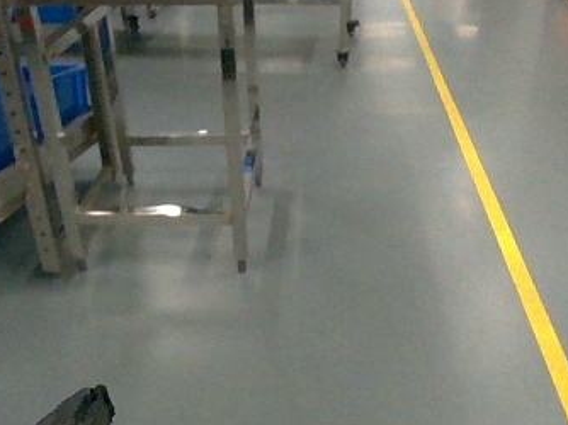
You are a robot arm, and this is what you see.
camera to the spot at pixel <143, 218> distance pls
It's roughly 1.90 m from the lens.

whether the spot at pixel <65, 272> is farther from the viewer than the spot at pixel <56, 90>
no

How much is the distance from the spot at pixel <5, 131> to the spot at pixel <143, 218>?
Roughly 0.42 m in a straight line.

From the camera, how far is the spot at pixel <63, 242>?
I'd say 2.04 m.

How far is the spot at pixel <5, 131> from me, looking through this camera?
1.85 m or so.

